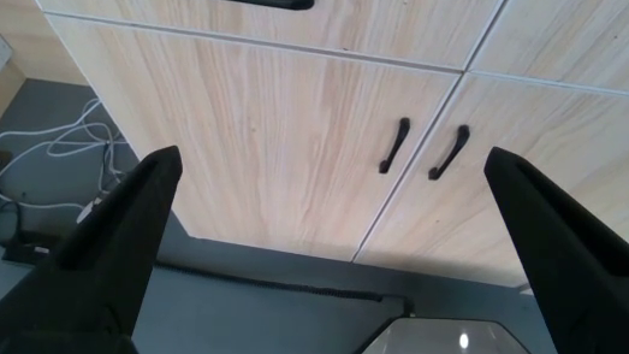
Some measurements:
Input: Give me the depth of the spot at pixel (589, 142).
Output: 47.4 cm
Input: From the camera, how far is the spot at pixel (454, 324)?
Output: 83.6 cm
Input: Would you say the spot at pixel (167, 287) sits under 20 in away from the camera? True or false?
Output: false
